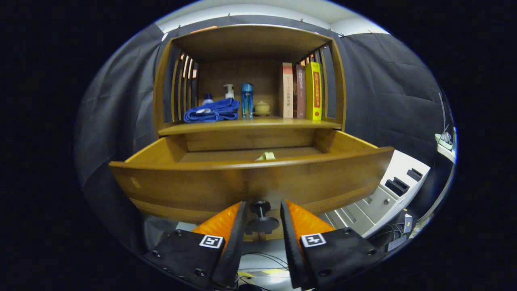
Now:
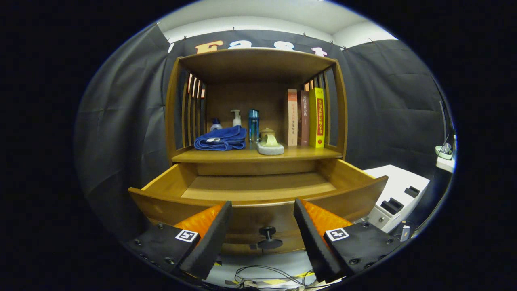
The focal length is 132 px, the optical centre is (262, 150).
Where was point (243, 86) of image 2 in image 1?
[237, 62]
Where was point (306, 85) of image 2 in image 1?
[302, 61]
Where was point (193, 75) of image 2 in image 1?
[185, 53]
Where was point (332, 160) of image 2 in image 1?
[330, 131]
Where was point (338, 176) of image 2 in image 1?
[337, 148]
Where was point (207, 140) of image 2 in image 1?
[196, 111]
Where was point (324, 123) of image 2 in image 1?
[321, 96]
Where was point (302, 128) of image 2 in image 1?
[298, 100]
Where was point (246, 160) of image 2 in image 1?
[237, 127]
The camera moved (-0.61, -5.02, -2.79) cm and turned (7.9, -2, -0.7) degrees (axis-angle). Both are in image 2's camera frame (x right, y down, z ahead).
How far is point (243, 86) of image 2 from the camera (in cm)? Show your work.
Same point in image 1: (237, 62)
Lens distortion: too large to triangulate
Depth by eye ≈ 62.8 cm
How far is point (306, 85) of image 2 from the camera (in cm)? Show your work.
Same point in image 1: (302, 61)
Lens distortion: too large to triangulate
Depth by eye ≈ 61.9 cm
